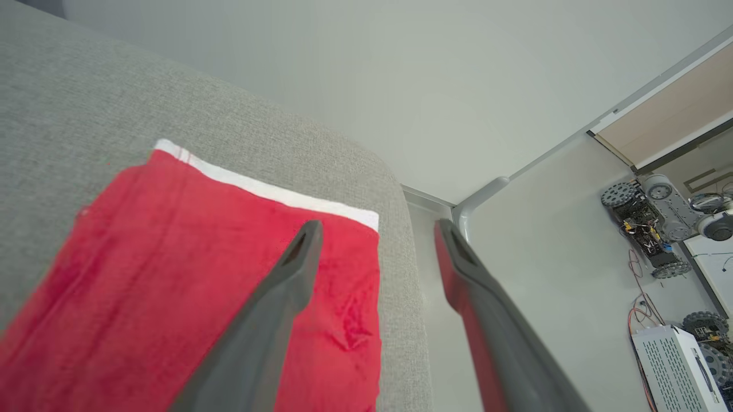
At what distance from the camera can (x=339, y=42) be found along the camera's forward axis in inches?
18.43

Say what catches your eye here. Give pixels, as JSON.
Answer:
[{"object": "red garment", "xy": [189, 269]}]

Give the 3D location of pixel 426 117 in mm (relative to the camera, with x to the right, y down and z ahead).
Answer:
(132, -189, 607)

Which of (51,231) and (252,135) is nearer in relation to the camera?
(51,231)

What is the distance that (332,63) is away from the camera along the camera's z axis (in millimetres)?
498

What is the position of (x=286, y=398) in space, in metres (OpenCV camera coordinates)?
(-0.038, 0.093, 0.134)

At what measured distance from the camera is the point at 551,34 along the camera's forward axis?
18.58 inches

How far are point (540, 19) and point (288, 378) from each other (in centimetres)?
59.9

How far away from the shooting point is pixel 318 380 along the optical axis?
0.150 m

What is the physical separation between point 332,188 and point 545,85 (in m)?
0.535

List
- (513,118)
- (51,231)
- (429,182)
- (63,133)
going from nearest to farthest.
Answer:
(51,231) → (63,133) → (513,118) → (429,182)

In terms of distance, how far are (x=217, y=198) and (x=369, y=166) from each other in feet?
0.620

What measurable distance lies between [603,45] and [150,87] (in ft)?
2.250

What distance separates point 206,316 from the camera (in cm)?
12.7

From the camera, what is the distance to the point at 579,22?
45.5 centimetres

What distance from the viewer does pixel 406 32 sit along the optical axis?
0.461 meters

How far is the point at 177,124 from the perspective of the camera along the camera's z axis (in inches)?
8.06

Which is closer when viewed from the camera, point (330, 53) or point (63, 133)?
point (63, 133)
